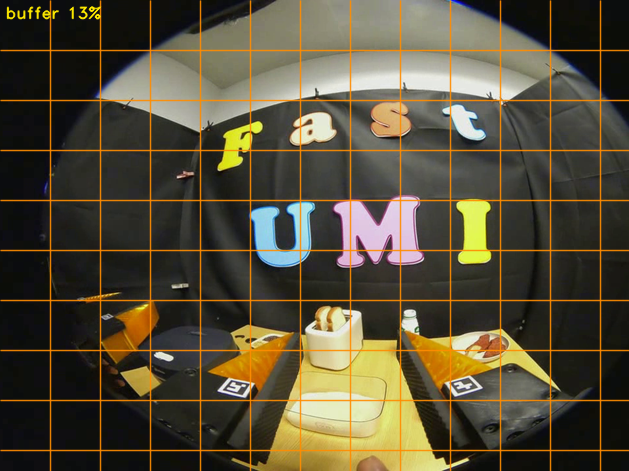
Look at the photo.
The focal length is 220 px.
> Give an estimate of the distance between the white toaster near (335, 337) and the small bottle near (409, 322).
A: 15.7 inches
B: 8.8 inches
B
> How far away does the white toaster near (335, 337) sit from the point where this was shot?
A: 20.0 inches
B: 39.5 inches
A
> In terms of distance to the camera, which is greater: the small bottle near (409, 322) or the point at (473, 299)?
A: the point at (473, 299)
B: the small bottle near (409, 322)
A
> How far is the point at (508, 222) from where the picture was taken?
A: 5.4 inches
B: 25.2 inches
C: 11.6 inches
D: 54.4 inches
B
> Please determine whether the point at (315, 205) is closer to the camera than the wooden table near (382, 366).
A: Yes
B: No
B
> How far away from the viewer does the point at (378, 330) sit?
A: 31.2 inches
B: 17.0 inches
A
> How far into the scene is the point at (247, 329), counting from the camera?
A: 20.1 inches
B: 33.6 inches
B
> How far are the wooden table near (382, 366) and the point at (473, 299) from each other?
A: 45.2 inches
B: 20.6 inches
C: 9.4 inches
B
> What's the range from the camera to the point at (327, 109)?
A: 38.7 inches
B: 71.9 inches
A
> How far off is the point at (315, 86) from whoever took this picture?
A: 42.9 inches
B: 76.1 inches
A
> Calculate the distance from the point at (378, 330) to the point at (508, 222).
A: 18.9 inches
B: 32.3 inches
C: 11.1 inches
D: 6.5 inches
B
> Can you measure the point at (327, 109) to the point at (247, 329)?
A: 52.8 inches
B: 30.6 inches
A
